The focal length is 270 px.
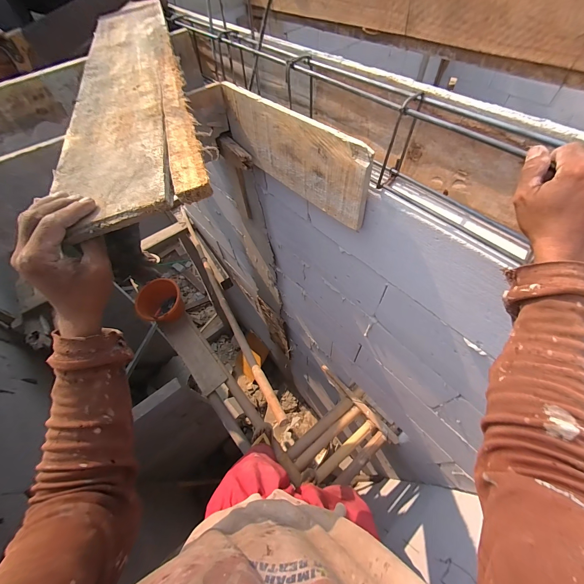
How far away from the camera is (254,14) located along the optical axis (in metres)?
1.477

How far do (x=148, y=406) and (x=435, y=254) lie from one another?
1.586m

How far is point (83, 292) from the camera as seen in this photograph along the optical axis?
0.279m

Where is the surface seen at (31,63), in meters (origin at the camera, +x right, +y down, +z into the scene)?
(-0.754, -0.661, 0.768)

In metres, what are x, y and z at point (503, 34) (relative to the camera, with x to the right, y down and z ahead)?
(0.668, -0.811, 0.839)

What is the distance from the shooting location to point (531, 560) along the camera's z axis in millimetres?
193

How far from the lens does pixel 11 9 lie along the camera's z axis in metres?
0.823

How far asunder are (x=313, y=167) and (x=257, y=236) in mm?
603

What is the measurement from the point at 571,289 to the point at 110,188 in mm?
489

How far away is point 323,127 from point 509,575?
0.611 metres

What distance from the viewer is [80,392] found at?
0.294m

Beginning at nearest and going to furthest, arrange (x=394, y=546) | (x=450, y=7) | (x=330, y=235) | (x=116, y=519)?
(x=116, y=519) → (x=330, y=235) → (x=450, y=7) → (x=394, y=546)

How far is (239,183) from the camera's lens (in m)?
0.953

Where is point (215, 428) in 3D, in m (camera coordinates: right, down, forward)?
(-0.642, 1.145, 2.233)

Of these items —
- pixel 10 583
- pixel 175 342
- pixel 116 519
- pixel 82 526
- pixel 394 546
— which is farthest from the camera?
pixel 175 342

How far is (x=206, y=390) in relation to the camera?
1.369m

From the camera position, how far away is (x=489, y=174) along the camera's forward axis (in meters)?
0.421

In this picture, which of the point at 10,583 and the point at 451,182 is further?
the point at 451,182

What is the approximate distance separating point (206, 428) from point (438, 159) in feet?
7.653

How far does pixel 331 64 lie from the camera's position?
0.511 meters

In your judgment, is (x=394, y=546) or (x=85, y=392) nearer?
(x=85, y=392)

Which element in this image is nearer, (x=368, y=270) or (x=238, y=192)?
(x=368, y=270)

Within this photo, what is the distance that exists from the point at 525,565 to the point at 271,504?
36.4 cm
